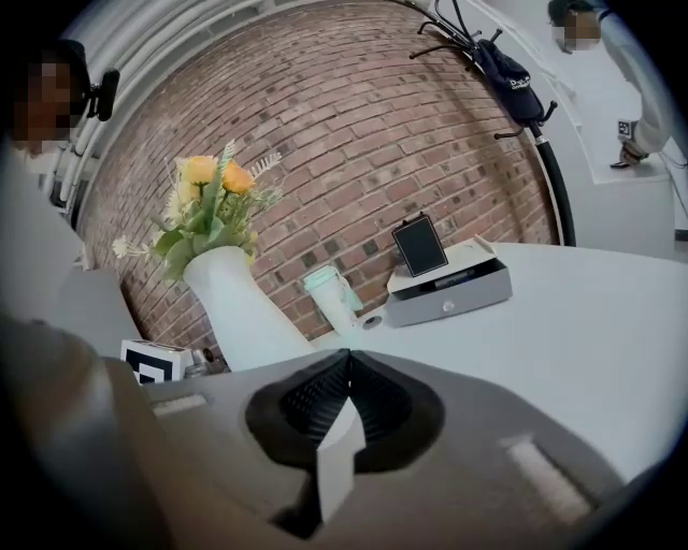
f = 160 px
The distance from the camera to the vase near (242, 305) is 13.3 centimetres.
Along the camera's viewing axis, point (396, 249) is 49.4 centimetres out.
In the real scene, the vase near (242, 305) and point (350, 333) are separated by 33.8 centimetres, point to point.
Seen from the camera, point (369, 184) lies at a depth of 46.2 centimetres.
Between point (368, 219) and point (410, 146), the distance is 30.1 centimetres.
